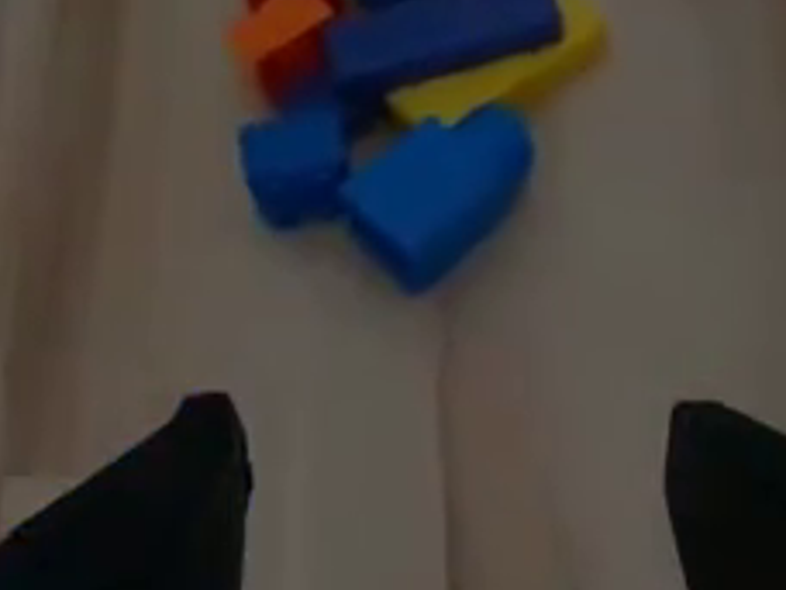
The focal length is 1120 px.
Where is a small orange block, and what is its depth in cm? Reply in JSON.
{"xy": [277, 43], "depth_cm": 36.8}
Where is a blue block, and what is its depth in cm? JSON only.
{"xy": [429, 198], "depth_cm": 33.6}
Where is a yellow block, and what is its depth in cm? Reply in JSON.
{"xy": [515, 81], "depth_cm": 36.9}
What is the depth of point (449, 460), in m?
0.331
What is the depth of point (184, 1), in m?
0.421
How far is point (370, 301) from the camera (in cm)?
35.7
